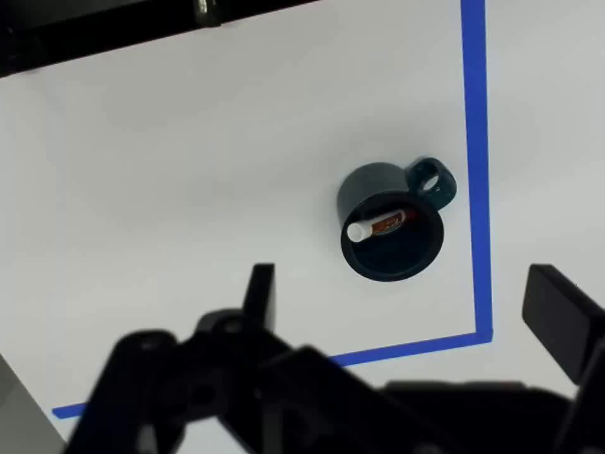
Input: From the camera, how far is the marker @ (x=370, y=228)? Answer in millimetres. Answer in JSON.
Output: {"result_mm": 446}
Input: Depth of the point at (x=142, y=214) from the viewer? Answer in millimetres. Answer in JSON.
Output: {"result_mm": 543}
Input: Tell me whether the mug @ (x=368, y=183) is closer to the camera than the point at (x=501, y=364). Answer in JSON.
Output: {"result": true}
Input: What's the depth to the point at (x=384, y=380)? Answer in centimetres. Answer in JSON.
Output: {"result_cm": 68.7}
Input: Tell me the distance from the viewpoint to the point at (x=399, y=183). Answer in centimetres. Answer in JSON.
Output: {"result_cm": 46.0}
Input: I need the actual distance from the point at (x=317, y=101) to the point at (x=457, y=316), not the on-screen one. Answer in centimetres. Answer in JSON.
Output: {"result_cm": 35.4}
